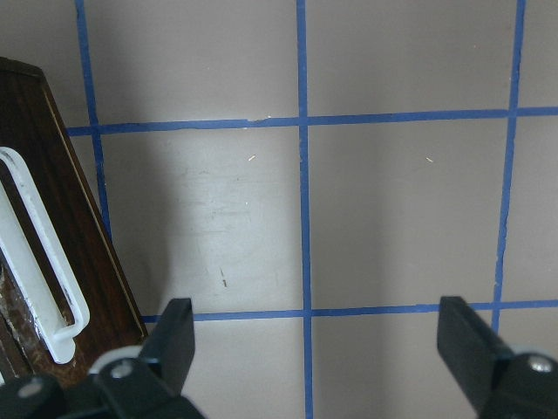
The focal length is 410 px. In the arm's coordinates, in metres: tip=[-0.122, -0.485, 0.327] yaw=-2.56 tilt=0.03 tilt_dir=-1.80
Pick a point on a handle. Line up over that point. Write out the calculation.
Handle: pixel (58, 335)
Spot straight below the gripper: (295, 190)
Offset right in the picture ~ -0.200 m
Offset up in the picture ~ -0.095 m
Picture right, in the arm's axes = (cos(yaw), sin(yaw)) = (cos(-2.56), sin(-2.56)) = (-0.836, -0.549)
Picture up, in the arm's axes = (-sin(yaw), cos(yaw)) = (0.549, -0.836)
Move = offset right * picture right + offset up * picture up = -0.200 * (-0.836, -0.549) + (-0.095) * (0.549, -0.836) = (0.115, 0.189) m
Goal = tip + move = (-0.122, -0.485) + (0.115, 0.189) = (-0.007, -0.296) m
Length of the move = sqrt(0.115**2 + 0.189**2) = 0.221 m
Lined up to begin with (within 0.02 m)? 0.221 >= 0.02, so no
